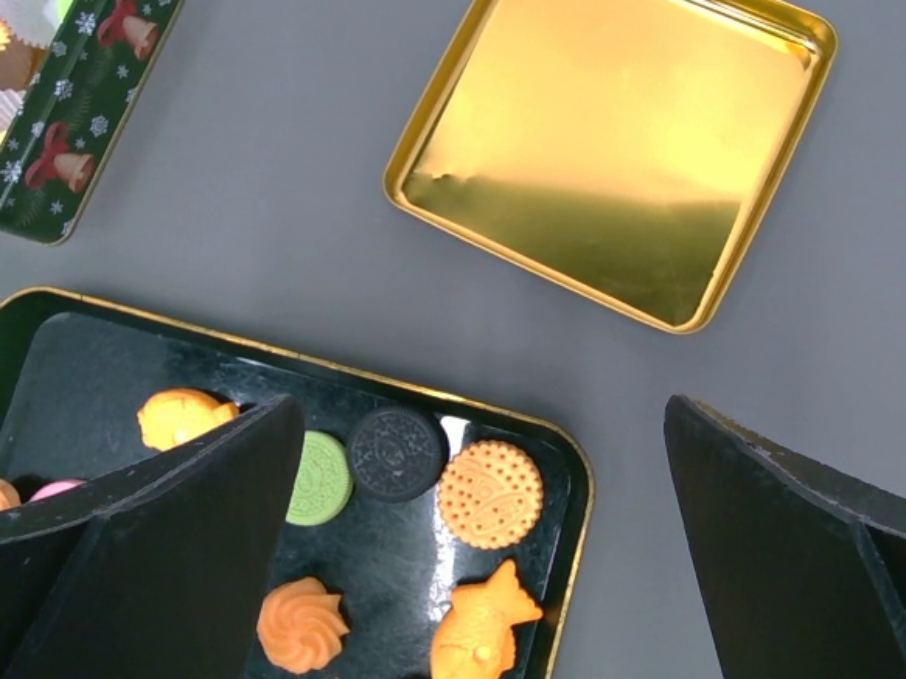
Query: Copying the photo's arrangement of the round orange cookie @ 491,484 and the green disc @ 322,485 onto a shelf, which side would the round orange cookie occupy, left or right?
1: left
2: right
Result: 2
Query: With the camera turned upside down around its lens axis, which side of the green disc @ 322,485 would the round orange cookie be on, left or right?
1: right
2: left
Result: 2
